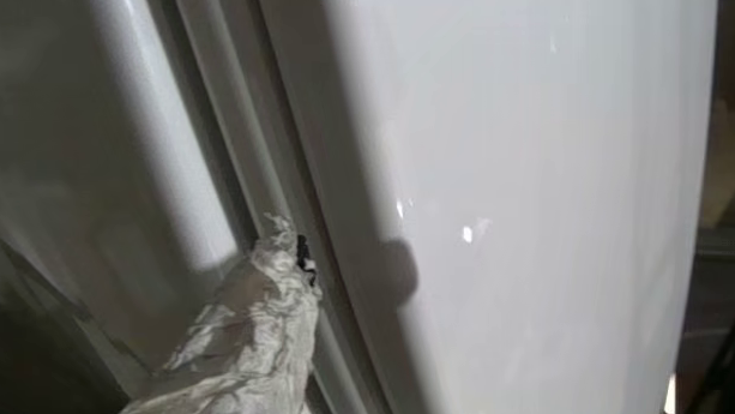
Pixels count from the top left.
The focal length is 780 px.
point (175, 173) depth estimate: 16 cm
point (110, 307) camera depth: 19 cm
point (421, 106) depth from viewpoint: 17 cm
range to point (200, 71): 15 cm
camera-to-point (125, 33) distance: 15 cm
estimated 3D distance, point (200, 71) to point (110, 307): 7 cm
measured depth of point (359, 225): 16 cm
